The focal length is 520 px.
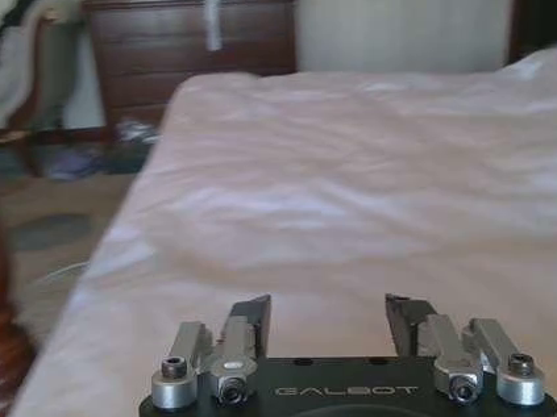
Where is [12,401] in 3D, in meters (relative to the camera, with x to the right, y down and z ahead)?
(-0.298, 0.217, 0.600)

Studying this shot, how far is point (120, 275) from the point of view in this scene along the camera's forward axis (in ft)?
1.625

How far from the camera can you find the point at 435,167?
711 millimetres

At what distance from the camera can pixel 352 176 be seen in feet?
2.268

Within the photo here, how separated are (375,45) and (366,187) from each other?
312.6 cm

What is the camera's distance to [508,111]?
1.103m

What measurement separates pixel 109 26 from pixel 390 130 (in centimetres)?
239.3

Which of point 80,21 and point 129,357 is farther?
point 80,21

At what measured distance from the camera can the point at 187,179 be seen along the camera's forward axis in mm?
716

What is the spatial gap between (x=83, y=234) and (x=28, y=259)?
0.239 meters

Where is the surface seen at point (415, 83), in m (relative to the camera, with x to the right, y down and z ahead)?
(0.390, -0.356, 1.449)

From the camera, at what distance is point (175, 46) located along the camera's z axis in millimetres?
2926

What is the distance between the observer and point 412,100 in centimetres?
121.4

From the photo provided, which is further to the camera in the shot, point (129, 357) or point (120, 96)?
point (120, 96)

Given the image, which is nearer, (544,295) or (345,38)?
(544,295)

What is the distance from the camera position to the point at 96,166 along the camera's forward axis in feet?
9.544

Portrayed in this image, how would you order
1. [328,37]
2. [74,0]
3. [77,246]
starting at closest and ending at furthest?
1. [77,246]
2. [74,0]
3. [328,37]

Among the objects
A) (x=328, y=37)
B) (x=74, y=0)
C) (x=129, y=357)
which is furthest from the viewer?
(x=328, y=37)

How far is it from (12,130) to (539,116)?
257.0cm

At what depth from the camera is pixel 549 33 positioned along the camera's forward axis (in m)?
3.348

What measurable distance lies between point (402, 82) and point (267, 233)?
1.053 metres

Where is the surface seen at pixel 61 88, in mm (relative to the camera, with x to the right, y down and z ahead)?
(-1241, -687, 3005)

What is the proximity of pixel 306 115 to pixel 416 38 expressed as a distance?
9.156 ft
